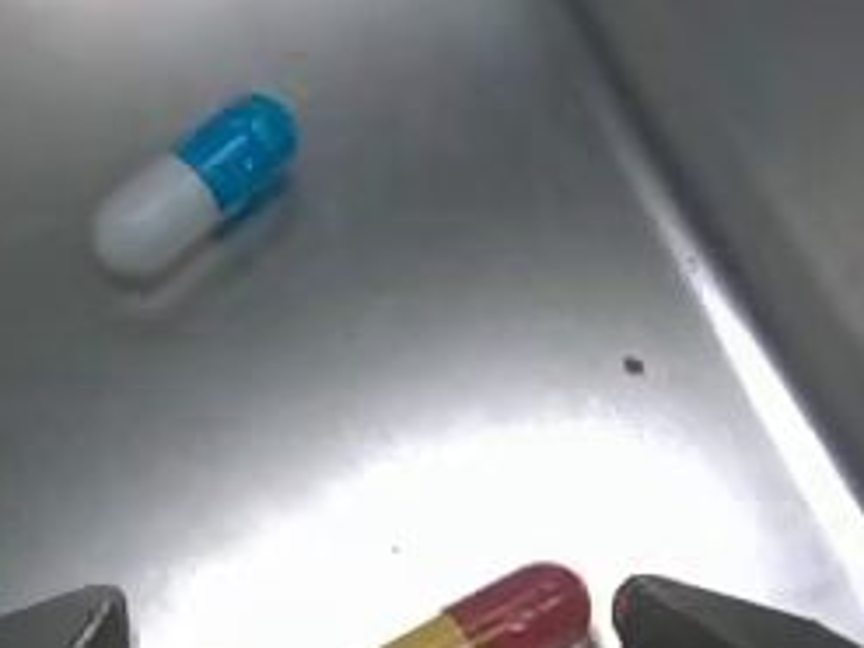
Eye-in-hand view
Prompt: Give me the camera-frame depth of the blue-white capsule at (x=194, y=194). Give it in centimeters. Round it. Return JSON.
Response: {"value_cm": 11}

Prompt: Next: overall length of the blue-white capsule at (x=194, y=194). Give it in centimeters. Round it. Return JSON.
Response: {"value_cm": 2}

